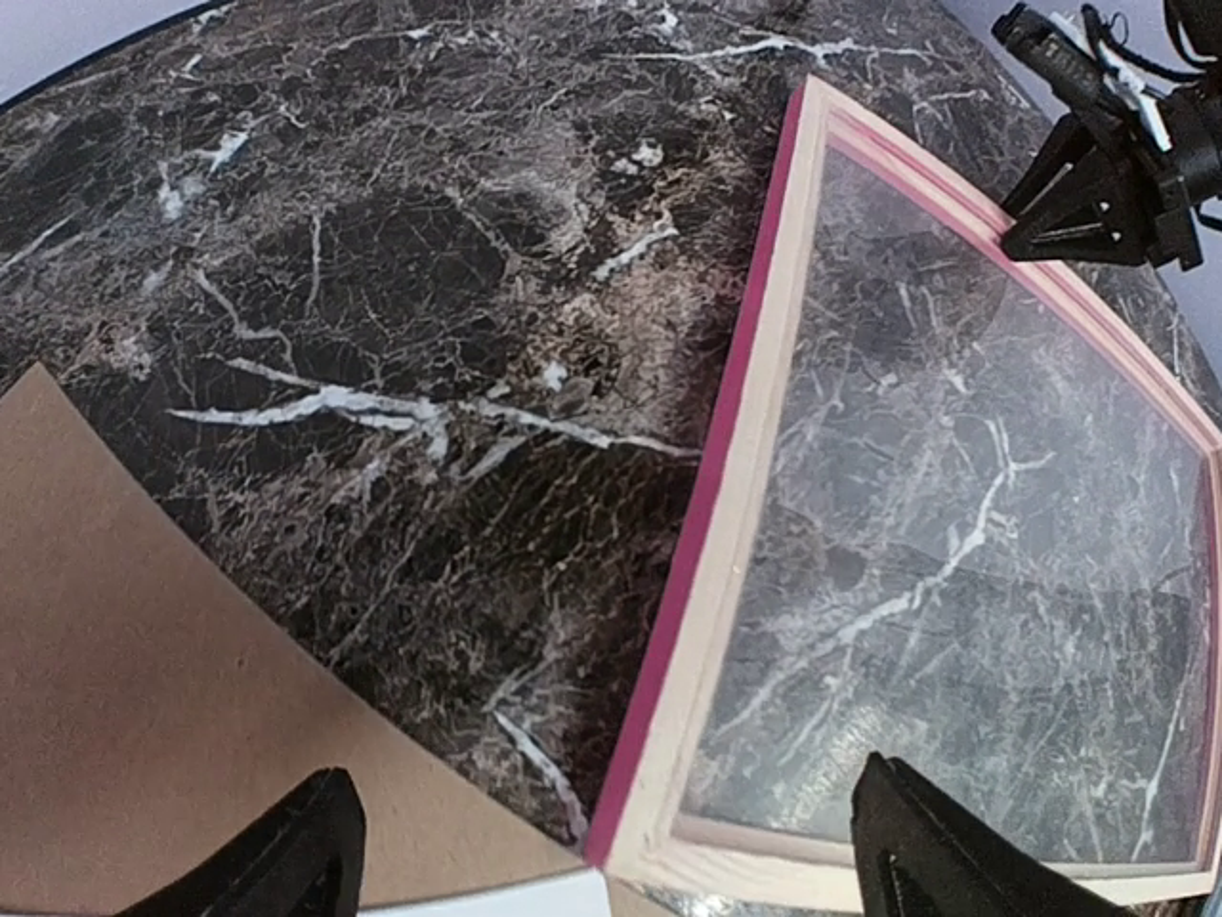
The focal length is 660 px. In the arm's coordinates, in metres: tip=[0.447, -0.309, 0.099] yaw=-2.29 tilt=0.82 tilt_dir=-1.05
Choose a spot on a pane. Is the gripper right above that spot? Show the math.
Pane: pixel (974, 602)
Going straight down, the gripper lands at: (514, 760)
Error right in the picture ~ 0.181 m
Error up in the picture ~ 0.042 m
Picture right, in the arm's axes = (cos(yaw), sin(yaw)) = (cos(-2.29), sin(-2.29)) = (-0.659, -0.752)
Picture up, in the arm's axes = (-sin(yaw), cos(yaw)) = (0.752, -0.659)
Move = error right * picture right + error up * picture up = 0.181 * (-0.659, -0.752) + 0.042 * (0.752, -0.659) = (-0.088, -0.164) m
Target = tip + move = (0.447, -0.309) + (-0.088, -0.164) = (0.359, -0.473) m
Distance to move = sqrt((-0.088)**2 + (-0.164)**2) = 0.186 m
Lined up (within 0.02 m)? 0.186 >= 0.02, so no
